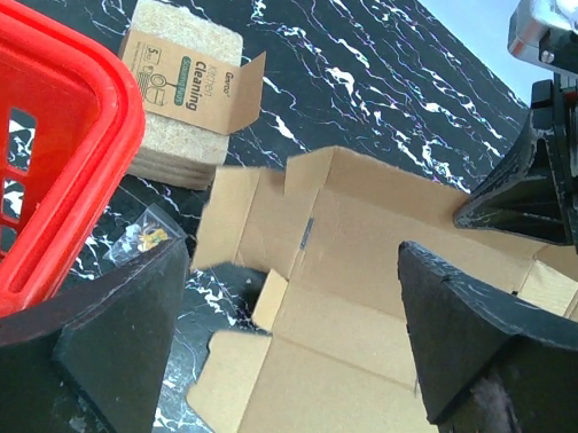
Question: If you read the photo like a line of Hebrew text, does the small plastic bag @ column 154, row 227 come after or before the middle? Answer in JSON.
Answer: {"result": "after"}

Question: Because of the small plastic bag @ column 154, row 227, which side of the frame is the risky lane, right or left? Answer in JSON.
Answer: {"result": "left"}

